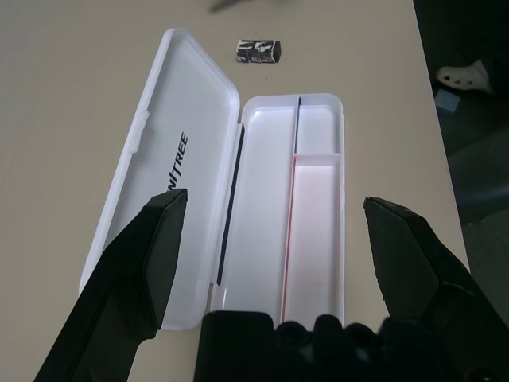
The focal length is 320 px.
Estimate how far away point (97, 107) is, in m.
0.343
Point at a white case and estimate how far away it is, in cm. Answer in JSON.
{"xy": [273, 248], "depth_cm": 23.0}
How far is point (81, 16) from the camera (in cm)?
43.8
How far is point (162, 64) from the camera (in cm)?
21.4
